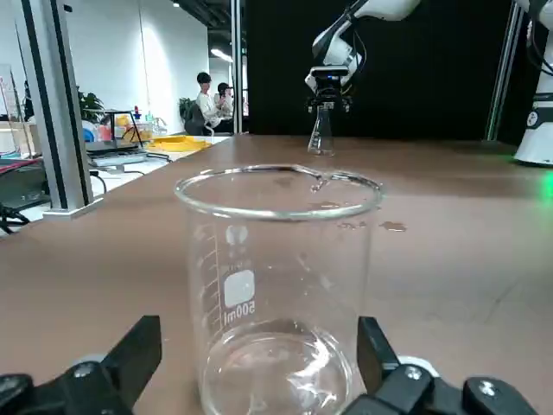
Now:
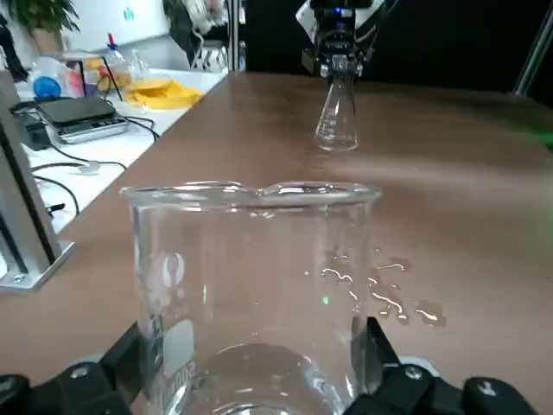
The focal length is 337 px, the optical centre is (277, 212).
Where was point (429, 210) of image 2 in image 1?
[400, 187]
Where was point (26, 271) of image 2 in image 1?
[66, 207]
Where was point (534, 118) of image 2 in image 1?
[501, 149]
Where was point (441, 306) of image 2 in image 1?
[403, 224]
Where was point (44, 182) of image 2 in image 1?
hidden
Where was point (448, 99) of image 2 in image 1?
[425, 143]
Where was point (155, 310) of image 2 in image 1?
moved
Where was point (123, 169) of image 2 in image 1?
[143, 174]
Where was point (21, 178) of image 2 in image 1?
[75, 127]
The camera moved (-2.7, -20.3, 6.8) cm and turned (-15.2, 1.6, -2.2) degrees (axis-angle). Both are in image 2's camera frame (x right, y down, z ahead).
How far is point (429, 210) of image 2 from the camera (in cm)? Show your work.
Same point in image 1: (400, 187)
Lens distortion: small
Without the rotation = (400, 187) rotated by (15.2, -1.6, 2.2) degrees = (399, 99)
Shift in y = 99 - 210 = -111 px
Pixels from centre = 99 - 212 = -113 px
Depth = (focal length · move down - pixels from centre · move ahead) / shift = (337 · (-20.3) - (-113) · 6.8) / (-111) = (-6841.1 - (-768.4)) / (-111) = -6072.7 / (-111) = 54.7 cm
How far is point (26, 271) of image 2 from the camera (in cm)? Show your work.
Same point in image 1: (66, 207)
Lens distortion: small
Without the rotation = (66, 207) rotated by (15.2, -1.6, 2.2) degrees = (45, 105)
Shift in y = 105 - 271 = -166 px
Pixels from centre = 105 - 212 = -107 px
Depth = (focal length · move down - pixels from centre · move ahead) / shift = (337 · (-20.3) - (-107) · 6.8) / (-166) = (-6841.1 - (-727.6)) / (-166) = -6113.5 / (-166) = 36.8 cm
